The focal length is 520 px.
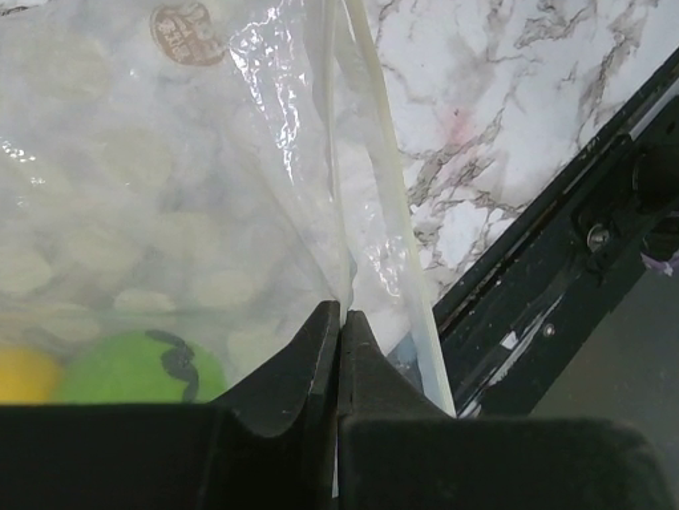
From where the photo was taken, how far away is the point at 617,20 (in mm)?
462

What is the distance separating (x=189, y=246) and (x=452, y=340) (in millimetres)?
223

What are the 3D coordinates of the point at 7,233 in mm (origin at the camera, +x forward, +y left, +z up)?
(276, 173, 11)

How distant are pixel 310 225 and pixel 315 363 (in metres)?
0.246

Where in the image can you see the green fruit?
[132,363]

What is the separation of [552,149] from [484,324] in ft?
0.536

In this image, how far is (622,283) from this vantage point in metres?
0.502

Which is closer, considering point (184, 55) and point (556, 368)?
point (184, 55)

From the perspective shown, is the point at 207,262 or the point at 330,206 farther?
the point at 330,206

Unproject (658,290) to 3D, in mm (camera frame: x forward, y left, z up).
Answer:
(527, -334, -37)

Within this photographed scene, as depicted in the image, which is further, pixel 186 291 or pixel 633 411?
pixel 633 411

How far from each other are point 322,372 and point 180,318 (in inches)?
9.34

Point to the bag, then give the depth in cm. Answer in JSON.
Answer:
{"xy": [132, 132], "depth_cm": 29.8}

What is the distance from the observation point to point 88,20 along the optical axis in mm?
284

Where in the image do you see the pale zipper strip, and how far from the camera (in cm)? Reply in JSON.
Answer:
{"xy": [371, 132], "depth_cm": 36.3}

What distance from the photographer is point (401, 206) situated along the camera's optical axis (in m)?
0.381

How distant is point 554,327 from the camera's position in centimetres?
46.6

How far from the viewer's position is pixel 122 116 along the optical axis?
0.295 m

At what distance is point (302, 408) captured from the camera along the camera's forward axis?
3.06 inches

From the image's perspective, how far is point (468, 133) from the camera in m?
0.403
